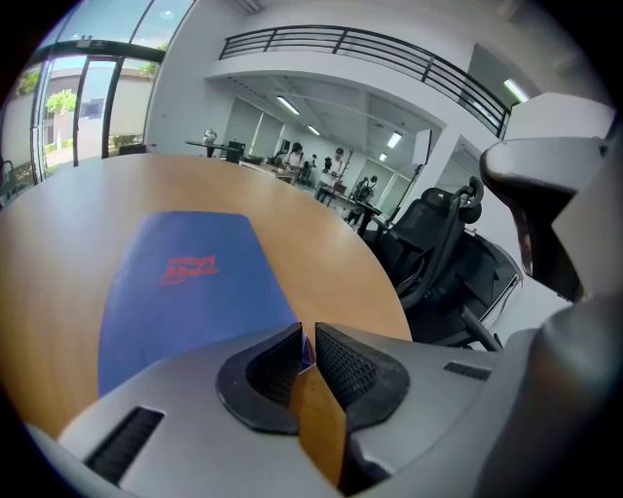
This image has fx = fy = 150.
Q: Is it the case that pixel (295,133) lies farther from the camera than pixel (442,204)?
a) Yes
b) No
A: a
Q: I'm wondering how far pixel (295,133) is from pixel (216,135).
a) 1206 millimetres
b) 2429 millimetres
c) 4893 millimetres
A: c
Q: Answer this for the image: pixel (257,128) closer to the camera than pixel (216,135)?
a) No
b) Yes
A: a
Q: Compare pixel (338,223) with pixel (265,242): which one is closer to the camera?
a) pixel (338,223)
b) pixel (265,242)
A: b
Q: Where along the depth axis is pixel (320,226), counting from the camera?
a) 182 millimetres
b) 64 millimetres
c) 108 millimetres
d) 306 millimetres
A: d
Q: how far pixel (442,204) from pixel (257,128)
a) 5710 millimetres
b) 10207 millimetres
A: a
